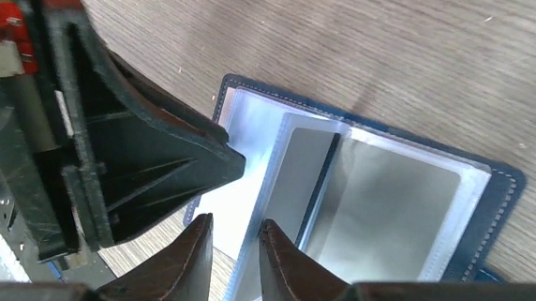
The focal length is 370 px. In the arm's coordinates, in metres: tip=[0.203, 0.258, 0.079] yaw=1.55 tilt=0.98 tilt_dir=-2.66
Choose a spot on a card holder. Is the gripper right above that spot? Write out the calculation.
Card holder: at (378, 201)
Where the gripper would land: (245, 221)
Gap right in the image ≈ 0.042 m
Gap up in the image ≈ 0.008 m
Image right, in the arm's axes = (cos(yaw), sin(yaw)) = (cos(1.55), sin(1.55)) = (0.021, 1.000)
Image up, in the arm's axes = (-sin(yaw), cos(yaw)) = (-1.000, 0.021)
Move = gap right × image right + gap up × image up = 0.042 × (0.021, 1.000) + 0.008 × (-1.000, 0.021) = (-0.007, 0.042) m
New position = tip + move = (0.203, 0.258) + (-0.007, 0.042) = (0.196, 0.300) m
Distance to move = √((-0.007)² + 0.042²) = 0.043 m
Lined up (within 0.02 m)? 0.043 ≥ 0.02, so no
